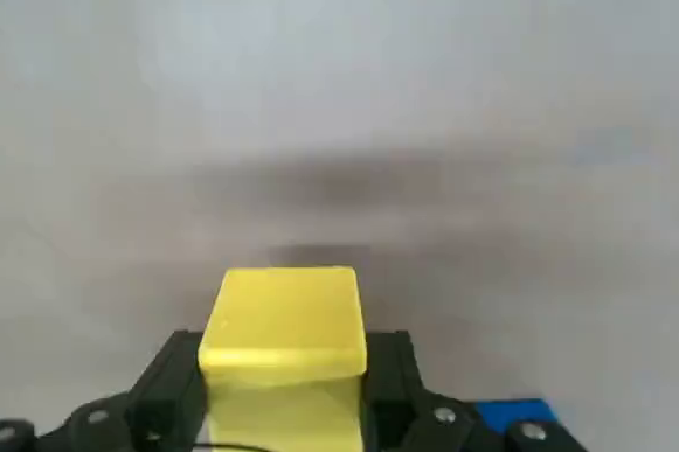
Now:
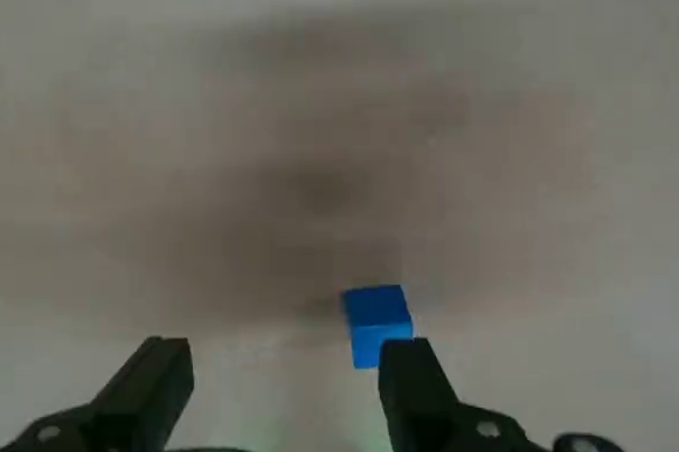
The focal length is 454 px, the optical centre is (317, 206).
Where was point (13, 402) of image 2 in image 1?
out of view
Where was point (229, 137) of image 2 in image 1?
[302, 158]
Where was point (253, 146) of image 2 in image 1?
[334, 173]
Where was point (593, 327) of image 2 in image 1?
out of view
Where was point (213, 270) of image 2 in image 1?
hidden
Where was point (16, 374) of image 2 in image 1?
out of view
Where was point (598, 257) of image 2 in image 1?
out of view
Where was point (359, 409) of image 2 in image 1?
out of view
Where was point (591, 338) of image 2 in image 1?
out of view
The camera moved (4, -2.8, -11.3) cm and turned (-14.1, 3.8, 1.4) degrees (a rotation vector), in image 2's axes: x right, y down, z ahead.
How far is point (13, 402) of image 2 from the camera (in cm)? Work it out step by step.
Same point in image 1: out of view, so can't triangulate
Estimated depth ≈ 45.3 cm
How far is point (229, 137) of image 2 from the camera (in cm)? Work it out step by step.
Same point in image 1: (302, 158)
Lens distortion: small
With the camera's turn undone = (302, 158) rotated by (14.1, -3.8, -1.4) degrees = (267, 40)
Parallax in y = 40 − 137 = -97 px
Pixels from centre = 40 − 206 = -166 px
Depth = (focal length × move down − pixels from centre × move ahead) / parallax = (454 × (-2.8) − (-166) × (-11.3)) / (-97) = (-1271.2 − 1875.8) / (-97) = -3147 / (-97) = 32.4 cm
